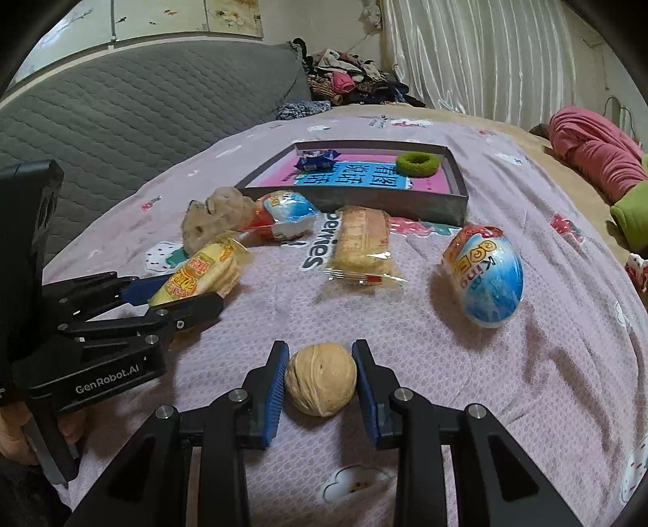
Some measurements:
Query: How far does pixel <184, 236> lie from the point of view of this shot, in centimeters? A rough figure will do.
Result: 24 cm
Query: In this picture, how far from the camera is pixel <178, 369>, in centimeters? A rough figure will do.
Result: 14 cm
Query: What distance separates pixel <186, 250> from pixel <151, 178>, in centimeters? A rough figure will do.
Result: 60 cm
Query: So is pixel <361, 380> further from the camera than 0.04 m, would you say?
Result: yes
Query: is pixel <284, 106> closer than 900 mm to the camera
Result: no
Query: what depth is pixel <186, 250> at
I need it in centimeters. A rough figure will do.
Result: 24 cm
